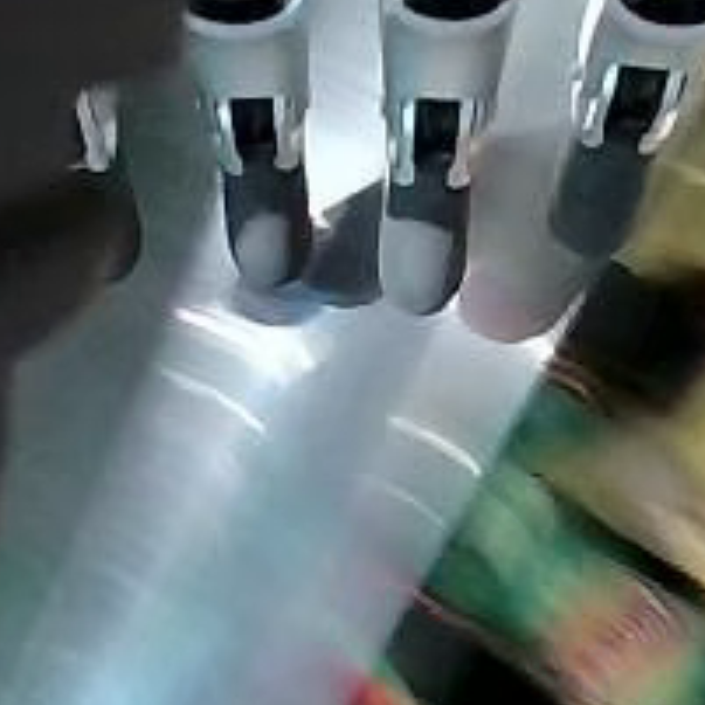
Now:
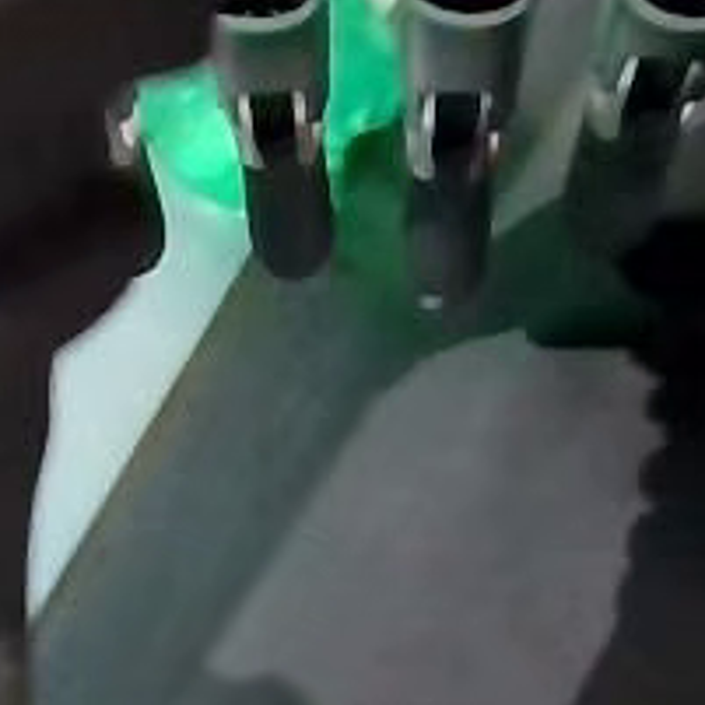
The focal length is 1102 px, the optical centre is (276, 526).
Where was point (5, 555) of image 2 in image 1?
on the gripper
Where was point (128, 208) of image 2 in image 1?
on the gripper
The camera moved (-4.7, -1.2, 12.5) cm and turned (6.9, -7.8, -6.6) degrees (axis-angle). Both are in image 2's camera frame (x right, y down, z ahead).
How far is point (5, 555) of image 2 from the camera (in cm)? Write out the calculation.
In image 1: it moves with the camera, so can't triangulate
Depth ≈ 6.8 cm
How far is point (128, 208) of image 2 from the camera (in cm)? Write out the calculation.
In image 1: it moves with the camera, so can't triangulate
Depth ≈ 6.4 cm
